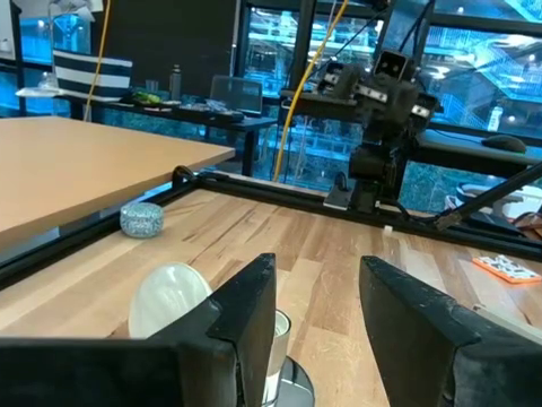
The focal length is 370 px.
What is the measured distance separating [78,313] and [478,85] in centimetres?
304.6

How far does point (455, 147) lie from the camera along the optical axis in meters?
0.940

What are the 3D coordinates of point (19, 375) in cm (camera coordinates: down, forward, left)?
(1.7, 3.7, 2.5)

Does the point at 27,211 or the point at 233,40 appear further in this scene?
the point at 233,40

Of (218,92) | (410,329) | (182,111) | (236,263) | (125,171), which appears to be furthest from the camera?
(218,92)

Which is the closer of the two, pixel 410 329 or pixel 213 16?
pixel 410 329

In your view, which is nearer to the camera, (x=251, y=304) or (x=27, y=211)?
(x=251, y=304)

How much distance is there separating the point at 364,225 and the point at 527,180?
0.995 feet

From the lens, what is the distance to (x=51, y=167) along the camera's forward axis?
719 mm

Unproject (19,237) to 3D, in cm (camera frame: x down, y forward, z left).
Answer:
(4.4, 46.8, 32.2)

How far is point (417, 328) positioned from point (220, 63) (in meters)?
2.753

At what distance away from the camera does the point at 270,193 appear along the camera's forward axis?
2.530 ft

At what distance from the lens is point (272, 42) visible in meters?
2.753

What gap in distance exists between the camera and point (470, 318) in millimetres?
65

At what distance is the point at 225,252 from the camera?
0.514 metres

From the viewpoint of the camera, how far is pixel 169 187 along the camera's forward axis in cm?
76.1

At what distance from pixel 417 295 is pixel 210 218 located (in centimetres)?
57.0

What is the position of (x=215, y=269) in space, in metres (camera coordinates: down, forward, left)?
(0.084, 0.465, 0.071)

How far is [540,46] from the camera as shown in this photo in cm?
253.9

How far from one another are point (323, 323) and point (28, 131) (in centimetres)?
99.9

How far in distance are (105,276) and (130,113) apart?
82.29 inches

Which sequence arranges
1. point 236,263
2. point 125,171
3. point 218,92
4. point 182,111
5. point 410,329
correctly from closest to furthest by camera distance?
point 410,329 → point 236,263 → point 125,171 → point 182,111 → point 218,92

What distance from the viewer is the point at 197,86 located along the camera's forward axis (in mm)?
2639
